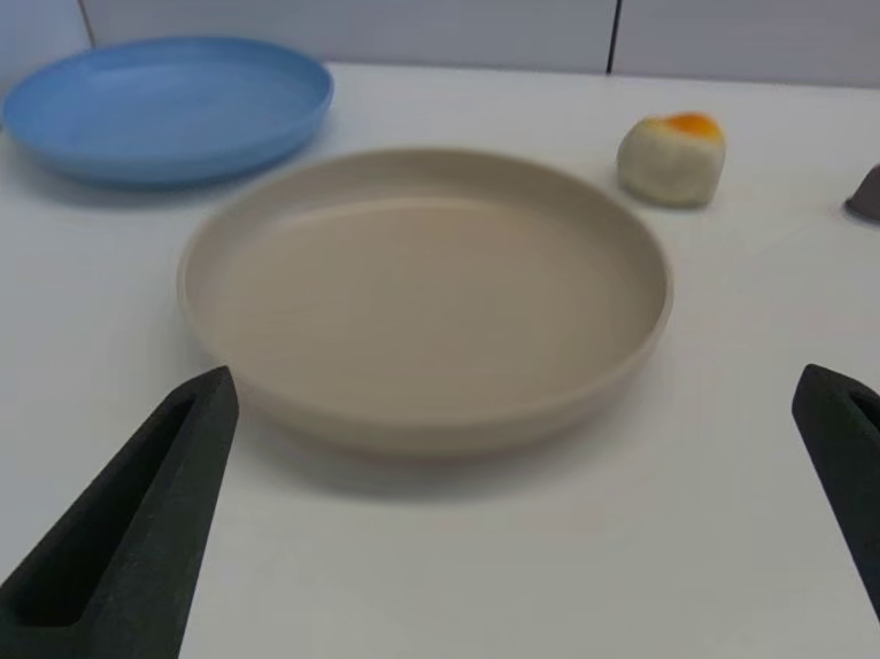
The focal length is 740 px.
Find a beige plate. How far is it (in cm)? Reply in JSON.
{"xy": [425, 294], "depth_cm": 34.9}
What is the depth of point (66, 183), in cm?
43.5
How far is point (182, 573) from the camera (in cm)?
9.5
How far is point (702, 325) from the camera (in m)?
0.35
